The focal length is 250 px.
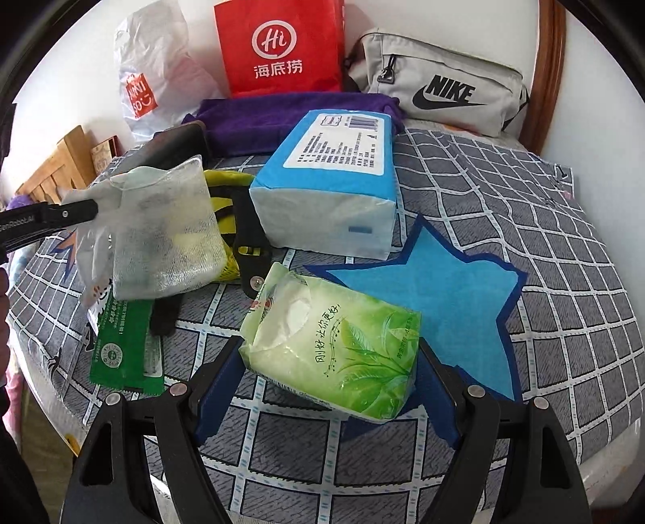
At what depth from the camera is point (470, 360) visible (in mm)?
120

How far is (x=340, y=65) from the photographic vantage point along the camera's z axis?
0.34 meters

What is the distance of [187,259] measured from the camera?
0.14m

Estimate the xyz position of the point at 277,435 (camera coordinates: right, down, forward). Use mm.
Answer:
(-25, 81, 105)

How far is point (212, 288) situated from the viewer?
16.0cm

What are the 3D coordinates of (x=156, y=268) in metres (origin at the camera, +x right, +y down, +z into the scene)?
(-0.114, -0.004, 0.137)

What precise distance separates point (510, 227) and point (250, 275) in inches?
8.96

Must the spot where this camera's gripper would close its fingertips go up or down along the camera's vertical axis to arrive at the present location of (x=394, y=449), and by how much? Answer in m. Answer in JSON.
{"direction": "down", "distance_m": 0.049}

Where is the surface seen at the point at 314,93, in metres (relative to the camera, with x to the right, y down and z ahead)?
(-0.024, -0.335, 0.371)

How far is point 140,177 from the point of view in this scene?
15.3cm

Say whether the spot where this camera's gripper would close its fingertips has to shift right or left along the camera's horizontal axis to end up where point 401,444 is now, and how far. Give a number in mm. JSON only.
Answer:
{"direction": "right", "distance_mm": 35}

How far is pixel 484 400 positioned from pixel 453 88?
475 millimetres

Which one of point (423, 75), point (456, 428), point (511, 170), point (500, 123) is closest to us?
point (456, 428)

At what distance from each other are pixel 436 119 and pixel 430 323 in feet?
1.35

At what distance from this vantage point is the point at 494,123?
0.34 metres

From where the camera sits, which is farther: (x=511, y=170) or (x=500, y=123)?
(x=500, y=123)

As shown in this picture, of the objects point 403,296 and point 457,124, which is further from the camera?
point 457,124

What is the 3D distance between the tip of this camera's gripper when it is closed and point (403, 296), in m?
0.06

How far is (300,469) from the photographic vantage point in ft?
0.30

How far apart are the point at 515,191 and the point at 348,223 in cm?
24.8

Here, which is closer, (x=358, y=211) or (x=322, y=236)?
(x=358, y=211)

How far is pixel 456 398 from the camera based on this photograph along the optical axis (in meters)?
0.07

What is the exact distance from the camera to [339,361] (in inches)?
3.80

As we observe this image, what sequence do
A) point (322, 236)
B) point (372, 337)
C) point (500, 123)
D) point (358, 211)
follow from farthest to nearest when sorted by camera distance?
1. point (500, 123)
2. point (322, 236)
3. point (358, 211)
4. point (372, 337)

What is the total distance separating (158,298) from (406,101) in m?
0.47

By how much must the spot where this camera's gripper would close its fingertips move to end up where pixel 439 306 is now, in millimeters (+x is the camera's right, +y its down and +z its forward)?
(69, -16, 14)

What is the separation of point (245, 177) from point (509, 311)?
0.747 feet
